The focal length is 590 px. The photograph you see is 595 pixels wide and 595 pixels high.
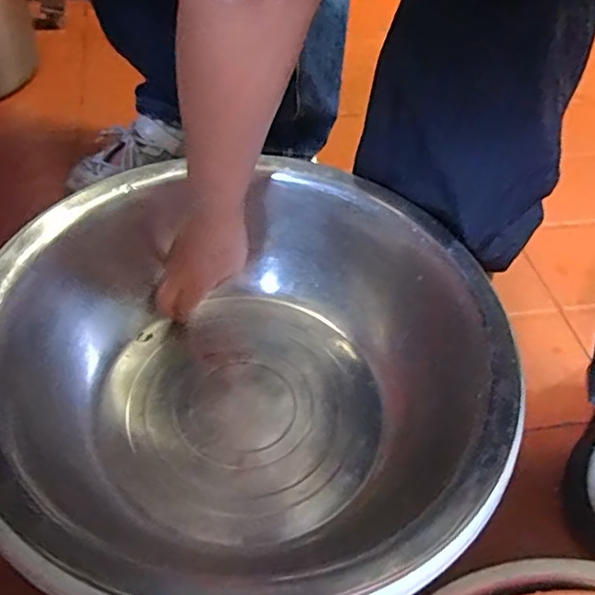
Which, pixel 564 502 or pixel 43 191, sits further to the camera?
pixel 43 191

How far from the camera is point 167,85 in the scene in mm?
739

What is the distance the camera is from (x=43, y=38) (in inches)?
40.66

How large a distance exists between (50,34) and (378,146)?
0.795 metres

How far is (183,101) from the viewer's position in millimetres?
405

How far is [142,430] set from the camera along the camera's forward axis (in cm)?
52.5

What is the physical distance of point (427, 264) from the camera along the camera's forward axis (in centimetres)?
54.3

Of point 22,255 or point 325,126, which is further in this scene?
point 325,126

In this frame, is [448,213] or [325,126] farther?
[325,126]

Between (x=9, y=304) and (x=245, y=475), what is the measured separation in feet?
0.815

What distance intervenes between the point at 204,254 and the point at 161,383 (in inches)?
5.58

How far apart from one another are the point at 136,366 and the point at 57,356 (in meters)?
0.086

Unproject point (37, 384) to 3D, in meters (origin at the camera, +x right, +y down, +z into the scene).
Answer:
(-0.216, 0.072, 0.470)

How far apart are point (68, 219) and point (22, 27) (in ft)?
2.093

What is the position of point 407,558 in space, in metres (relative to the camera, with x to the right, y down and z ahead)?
(0.064, 0.156, 0.351)

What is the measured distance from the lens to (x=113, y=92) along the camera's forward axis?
95.6cm

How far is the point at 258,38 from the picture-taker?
341 millimetres

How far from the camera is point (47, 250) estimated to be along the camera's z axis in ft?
1.654

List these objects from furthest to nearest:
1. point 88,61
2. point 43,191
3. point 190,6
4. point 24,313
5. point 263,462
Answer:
point 88,61, point 43,191, point 263,462, point 24,313, point 190,6

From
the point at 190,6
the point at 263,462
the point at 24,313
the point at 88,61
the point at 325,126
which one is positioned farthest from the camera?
the point at 88,61

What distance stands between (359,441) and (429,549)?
0.613ft

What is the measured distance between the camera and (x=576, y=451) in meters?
0.617

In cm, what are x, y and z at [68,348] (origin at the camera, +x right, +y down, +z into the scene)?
(-20.8, 4.6, 51.6)
